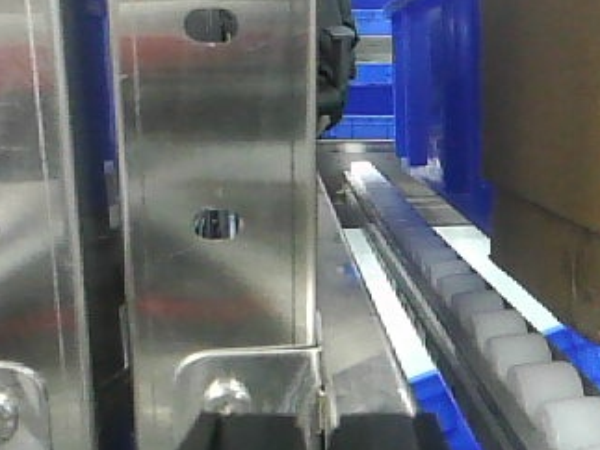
Between pixel <541, 238> and pixel <283, 97>, the one closer to the camera is pixel <283, 97>.
Pixel <54, 335> appears at a camera distance of 23.0 centimetres.
In this image, the depth of pixel <39, 302> is roughly 22.8 centimetres.
